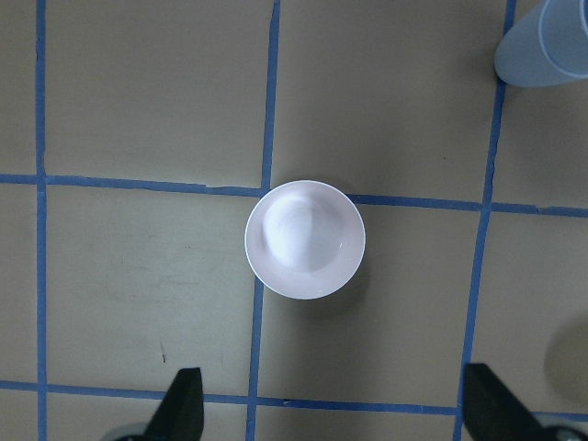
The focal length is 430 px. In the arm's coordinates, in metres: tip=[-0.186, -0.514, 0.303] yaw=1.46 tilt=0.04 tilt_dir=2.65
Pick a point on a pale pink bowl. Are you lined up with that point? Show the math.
Pale pink bowl: at (305, 239)
Where the gripper would land: (306, 253)
Error right in the picture: about 0.000 m
Error up in the picture: about 0.016 m
Picture right, in the arm's axes = (cos(yaw), sin(yaw)) = (cos(1.46), sin(1.46)) = (0.111, 0.994)
Picture up, in the arm's axes = (-sin(yaw), cos(yaw)) = (-0.994, 0.111)
Move = error right * picture right + error up * picture up = 0.000 * (0.111, 0.994) + 0.016 * (-0.994, 0.111) = (-0.016, 0.002) m
Target = tip + move = (-0.186, -0.514) + (-0.016, 0.002) = (-0.202, -0.512) m
Distance to move = sqrt((-0.016)^2 + 0.002^2) = 0.016 m
Lined up (within 0.02 m)? 0.016 < 0.02, so yes
